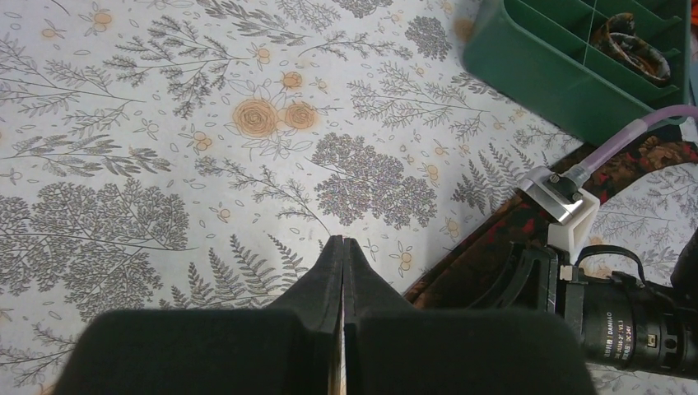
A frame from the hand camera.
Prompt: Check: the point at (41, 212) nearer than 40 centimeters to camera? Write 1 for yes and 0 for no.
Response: 1

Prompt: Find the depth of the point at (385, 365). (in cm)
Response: 3.2 centimeters

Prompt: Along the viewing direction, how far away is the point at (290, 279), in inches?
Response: 11.4 inches

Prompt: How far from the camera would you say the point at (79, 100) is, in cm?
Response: 28.2 centimeters

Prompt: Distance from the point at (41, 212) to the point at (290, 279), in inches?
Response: 7.4 inches

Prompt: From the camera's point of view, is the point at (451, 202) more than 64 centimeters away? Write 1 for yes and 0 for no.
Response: 0

